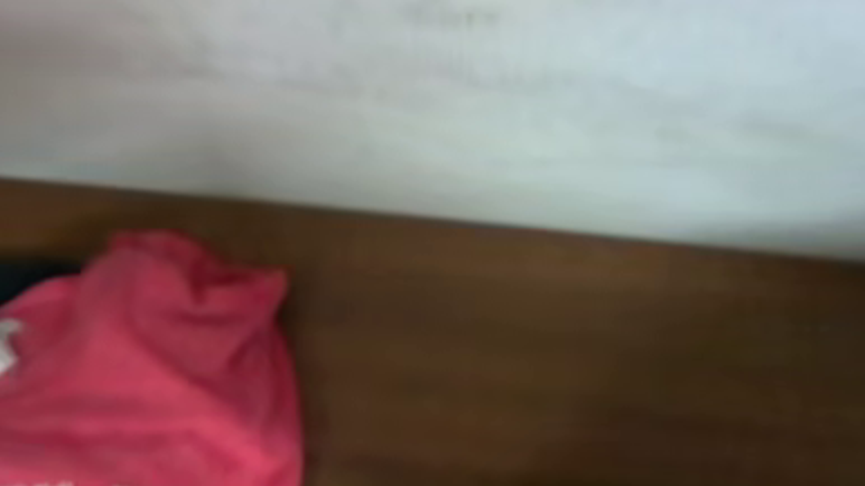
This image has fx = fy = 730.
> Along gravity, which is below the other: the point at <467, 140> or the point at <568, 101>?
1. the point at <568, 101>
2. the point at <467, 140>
2
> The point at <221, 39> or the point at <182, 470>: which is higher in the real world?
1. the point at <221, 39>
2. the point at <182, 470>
1
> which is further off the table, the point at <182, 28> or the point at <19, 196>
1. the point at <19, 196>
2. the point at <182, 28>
2
